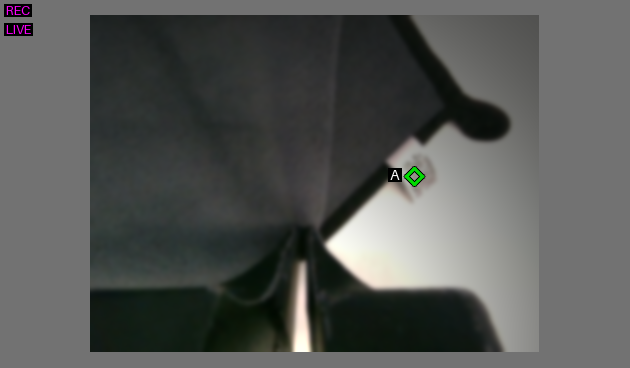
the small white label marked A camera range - 6.3 inches
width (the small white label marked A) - 0.8 inches
